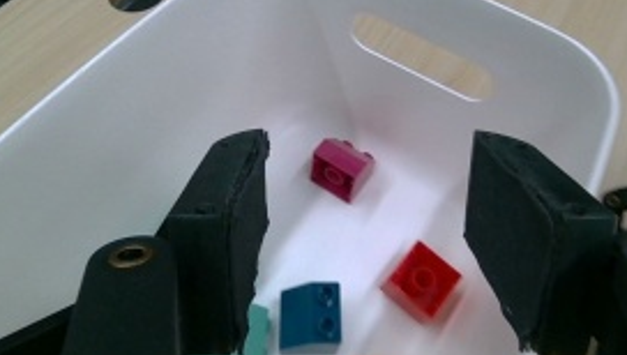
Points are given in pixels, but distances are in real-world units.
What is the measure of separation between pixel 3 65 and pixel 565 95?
39.1 cm

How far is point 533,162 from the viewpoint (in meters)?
0.087

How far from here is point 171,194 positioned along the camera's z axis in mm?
291

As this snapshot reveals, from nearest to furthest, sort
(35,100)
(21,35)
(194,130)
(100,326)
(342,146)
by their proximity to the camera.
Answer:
(100,326) < (194,130) < (342,146) < (35,100) < (21,35)

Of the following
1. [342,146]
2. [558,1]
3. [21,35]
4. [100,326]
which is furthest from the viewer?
[558,1]

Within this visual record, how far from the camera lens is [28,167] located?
0.619ft

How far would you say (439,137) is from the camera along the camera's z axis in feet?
0.965

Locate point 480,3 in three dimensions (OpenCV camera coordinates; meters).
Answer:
(0.073, -0.076, 0.212)

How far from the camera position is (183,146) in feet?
0.904

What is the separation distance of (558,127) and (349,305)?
0.487ft

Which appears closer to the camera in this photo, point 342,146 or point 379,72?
point 379,72

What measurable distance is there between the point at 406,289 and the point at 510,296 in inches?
7.64

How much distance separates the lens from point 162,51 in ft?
0.725

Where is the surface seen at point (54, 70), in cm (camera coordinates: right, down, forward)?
(-19.9, -8.3, 38.1)

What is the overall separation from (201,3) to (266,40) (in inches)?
2.16

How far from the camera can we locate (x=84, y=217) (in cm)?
23.2

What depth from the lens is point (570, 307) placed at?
76 millimetres

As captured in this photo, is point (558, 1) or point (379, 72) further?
point (558, 1)

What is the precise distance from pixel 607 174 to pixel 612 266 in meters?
0.316

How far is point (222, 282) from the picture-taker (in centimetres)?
7.8

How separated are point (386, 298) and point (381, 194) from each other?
67mm

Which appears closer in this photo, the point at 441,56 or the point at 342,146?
the point at 342,146

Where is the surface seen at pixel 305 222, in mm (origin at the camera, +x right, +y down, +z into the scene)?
(-5, 28, 313)
